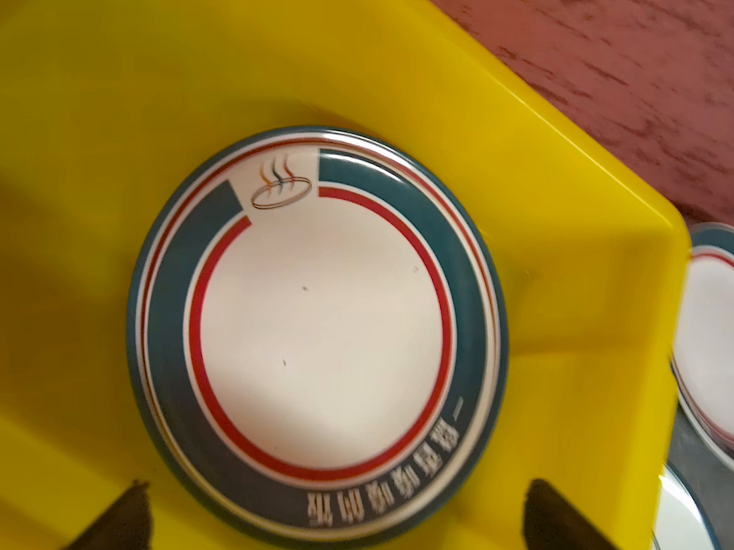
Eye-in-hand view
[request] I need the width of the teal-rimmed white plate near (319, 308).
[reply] 192 mm
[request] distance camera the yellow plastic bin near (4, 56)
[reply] 219 mm
